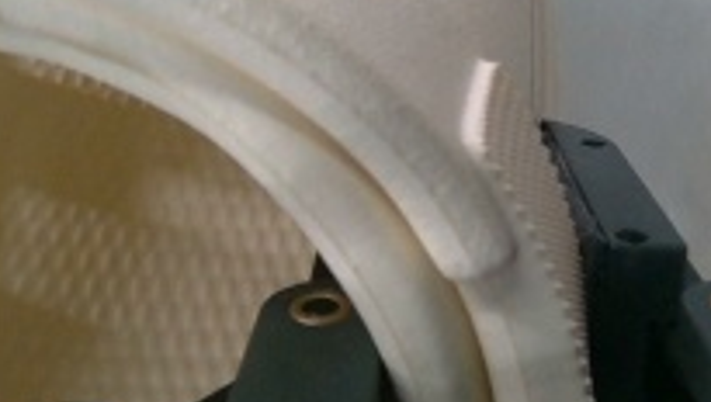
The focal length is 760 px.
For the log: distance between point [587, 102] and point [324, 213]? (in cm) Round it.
About 39 cm.
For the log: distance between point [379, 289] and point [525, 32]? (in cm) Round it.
About 5 cm.
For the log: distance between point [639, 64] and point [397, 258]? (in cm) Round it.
About 37 cm.
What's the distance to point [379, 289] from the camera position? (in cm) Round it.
About 7 cm.
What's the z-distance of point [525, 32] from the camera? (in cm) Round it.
About 11 cm.
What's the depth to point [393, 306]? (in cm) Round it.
About 7 cm.
